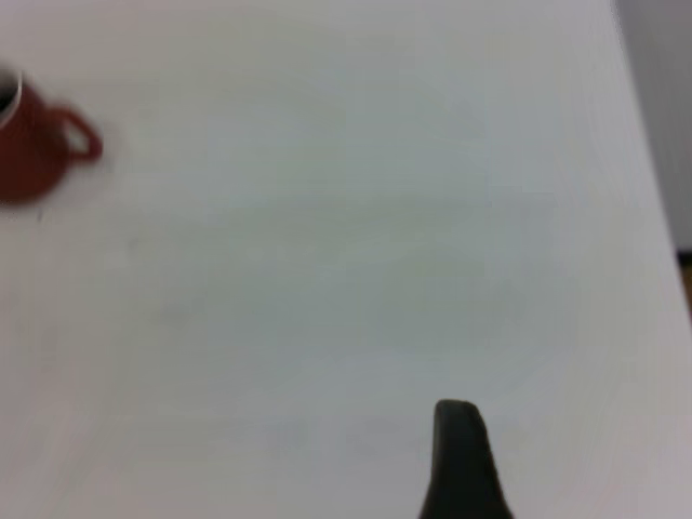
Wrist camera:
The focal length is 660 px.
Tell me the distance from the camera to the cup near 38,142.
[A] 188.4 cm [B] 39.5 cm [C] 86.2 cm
B

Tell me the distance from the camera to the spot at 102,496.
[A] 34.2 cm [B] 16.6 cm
A

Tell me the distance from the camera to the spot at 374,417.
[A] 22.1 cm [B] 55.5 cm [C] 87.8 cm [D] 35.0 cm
D

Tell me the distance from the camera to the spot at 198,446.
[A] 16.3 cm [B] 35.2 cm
B

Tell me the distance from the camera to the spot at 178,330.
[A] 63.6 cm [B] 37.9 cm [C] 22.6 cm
B

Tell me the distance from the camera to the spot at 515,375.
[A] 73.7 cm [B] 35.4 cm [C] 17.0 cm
B

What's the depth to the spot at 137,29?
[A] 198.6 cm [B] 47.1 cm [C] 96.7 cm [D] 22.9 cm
B

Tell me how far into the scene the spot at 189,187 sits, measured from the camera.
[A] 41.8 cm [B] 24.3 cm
A

